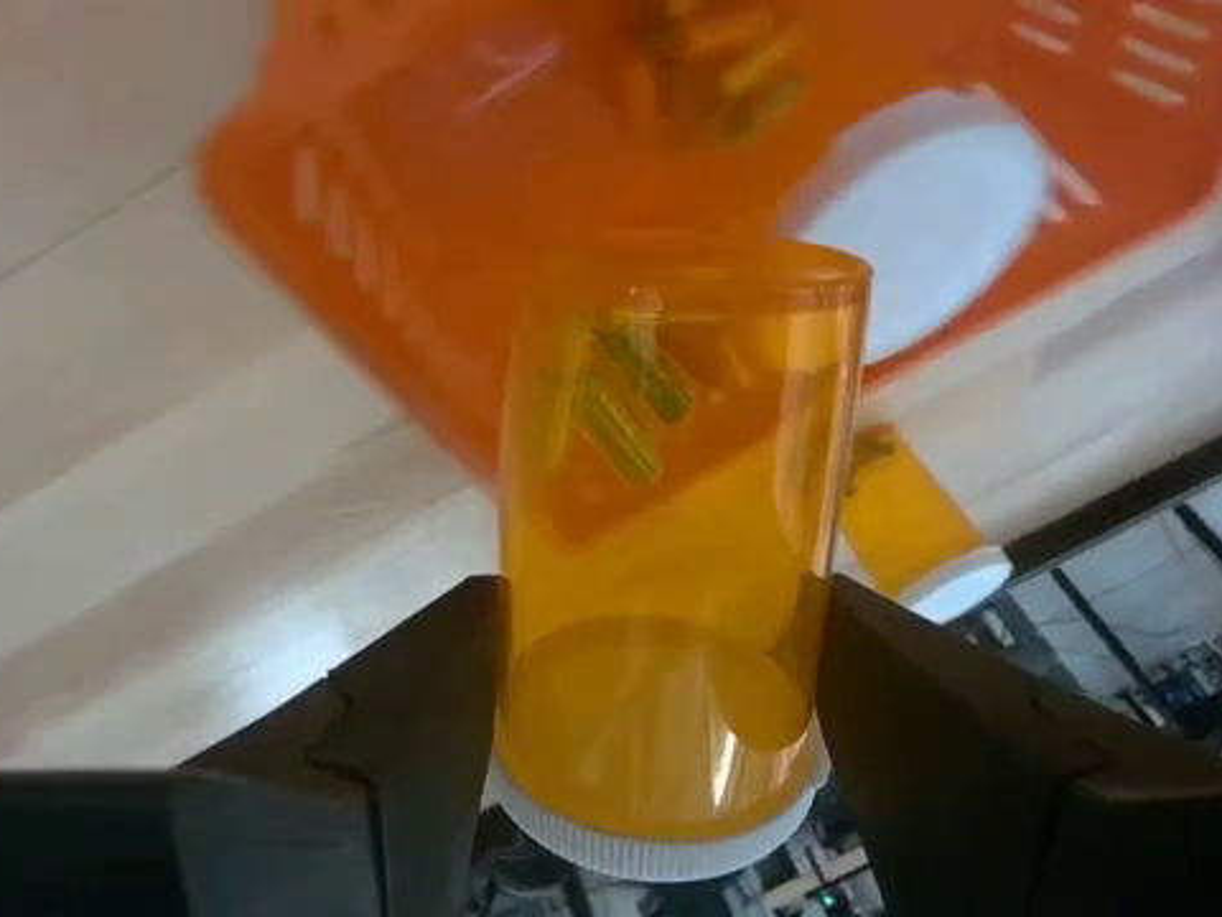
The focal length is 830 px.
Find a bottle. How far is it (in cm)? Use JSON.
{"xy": [688, 340], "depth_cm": 7.9}
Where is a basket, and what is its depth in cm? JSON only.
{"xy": [423, 151], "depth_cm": 15.2}
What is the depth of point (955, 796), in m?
0.071
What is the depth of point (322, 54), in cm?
13.2
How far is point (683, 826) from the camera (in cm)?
8.5
